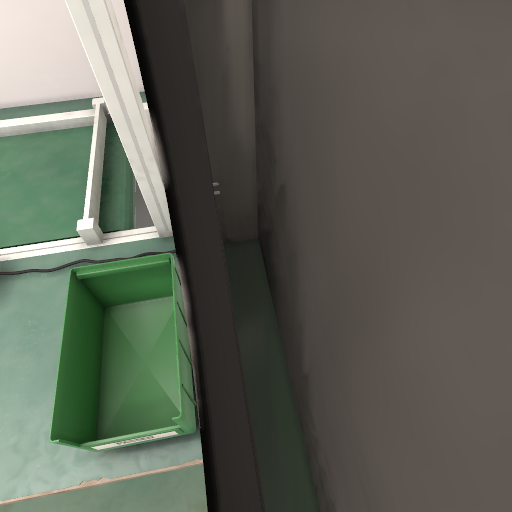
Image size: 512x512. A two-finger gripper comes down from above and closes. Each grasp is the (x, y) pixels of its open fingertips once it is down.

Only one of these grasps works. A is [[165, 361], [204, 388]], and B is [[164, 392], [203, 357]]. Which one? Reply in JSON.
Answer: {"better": "A", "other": "off_balance"}

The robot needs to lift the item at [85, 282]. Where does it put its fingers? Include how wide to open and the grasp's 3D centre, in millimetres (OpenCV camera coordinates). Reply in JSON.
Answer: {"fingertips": [[168, 319], [191, 314]], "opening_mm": 33, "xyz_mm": [-108, 87, 522]}

